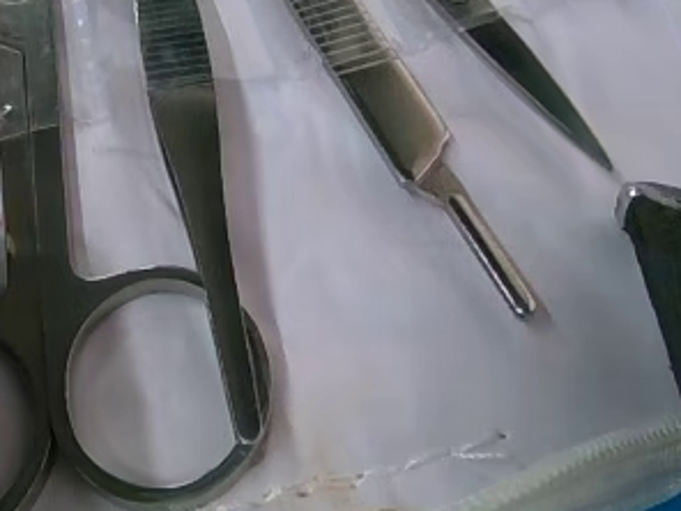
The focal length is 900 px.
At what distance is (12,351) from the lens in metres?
0.096

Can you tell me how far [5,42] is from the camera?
4.83 inches

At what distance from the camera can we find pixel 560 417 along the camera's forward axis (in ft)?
0.316

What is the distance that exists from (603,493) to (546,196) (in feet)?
0.116

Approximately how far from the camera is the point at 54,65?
0.395 ft

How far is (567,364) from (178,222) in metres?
0.046

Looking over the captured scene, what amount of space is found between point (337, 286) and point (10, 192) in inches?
1.65

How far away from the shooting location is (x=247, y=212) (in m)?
0.107

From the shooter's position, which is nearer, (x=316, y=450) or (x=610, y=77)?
(x=316, y=450)

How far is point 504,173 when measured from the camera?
0.369 ft

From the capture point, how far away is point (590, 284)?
10.4cm

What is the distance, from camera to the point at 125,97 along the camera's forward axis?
11.7cm

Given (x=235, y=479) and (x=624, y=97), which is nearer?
(x=235, y=479)

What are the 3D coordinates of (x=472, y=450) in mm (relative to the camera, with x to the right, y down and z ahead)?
(13, 19, 94)

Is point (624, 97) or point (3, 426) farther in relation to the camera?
point (624, 97)

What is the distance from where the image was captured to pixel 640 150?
11.3 cm

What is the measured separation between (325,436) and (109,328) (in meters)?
0.026

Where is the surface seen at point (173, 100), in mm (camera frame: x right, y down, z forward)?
(-22, -20, 116)

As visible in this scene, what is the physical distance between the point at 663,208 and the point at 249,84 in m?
0.053

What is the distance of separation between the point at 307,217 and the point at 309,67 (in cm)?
2.5

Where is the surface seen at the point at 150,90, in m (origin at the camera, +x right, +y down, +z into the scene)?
(-0.025, -0.022, 0.117)
